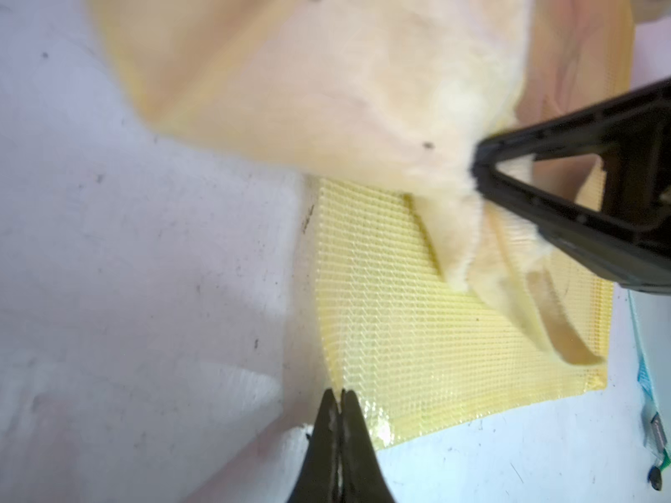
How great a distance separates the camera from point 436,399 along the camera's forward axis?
0.128 metres

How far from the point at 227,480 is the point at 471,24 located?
0.142 meters

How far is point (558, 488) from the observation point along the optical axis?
0.610 feet

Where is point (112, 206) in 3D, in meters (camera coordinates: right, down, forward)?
(-0.057, -0.011, 0.071)

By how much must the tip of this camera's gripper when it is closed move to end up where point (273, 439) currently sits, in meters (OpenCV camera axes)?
(-0.021, 0.010, 0.000)

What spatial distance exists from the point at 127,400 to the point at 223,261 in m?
0.042

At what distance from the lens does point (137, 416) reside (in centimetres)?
7.7

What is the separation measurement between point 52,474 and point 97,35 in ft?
0.331

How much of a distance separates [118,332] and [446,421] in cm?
13.4

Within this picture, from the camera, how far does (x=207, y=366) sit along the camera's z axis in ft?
0.279

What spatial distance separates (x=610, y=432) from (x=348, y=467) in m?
0.281

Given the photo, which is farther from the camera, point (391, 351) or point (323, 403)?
point (391, 351)

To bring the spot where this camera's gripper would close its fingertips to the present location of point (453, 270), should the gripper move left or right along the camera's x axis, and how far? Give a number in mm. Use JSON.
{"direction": "right", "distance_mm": 48}

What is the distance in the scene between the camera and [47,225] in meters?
0.066

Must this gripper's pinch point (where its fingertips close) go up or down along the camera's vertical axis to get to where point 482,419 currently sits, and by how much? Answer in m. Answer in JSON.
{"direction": "down", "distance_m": 0.032}

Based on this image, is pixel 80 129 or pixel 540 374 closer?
pixel 80 129

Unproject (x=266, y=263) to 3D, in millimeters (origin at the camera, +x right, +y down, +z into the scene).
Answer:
(-22, 3, 91)

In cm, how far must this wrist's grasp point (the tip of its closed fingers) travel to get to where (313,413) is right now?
1.2

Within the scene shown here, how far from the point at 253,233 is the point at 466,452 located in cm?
14.4

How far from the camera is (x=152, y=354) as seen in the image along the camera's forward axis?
0.078m

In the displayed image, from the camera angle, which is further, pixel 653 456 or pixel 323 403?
pixel 653 456

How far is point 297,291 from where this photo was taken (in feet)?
0.317

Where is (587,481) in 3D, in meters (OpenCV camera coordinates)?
(0.184, 0.157, 0.207)

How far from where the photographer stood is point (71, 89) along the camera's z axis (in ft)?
0.219

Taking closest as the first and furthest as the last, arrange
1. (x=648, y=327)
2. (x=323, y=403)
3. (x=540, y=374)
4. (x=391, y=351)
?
(x=323, y=403)
(x=391, y=351)
(x=540, y=374)
(x=648, y=327)

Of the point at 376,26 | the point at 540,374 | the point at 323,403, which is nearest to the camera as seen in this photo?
the point at 376,26

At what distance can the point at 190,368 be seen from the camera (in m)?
0.082
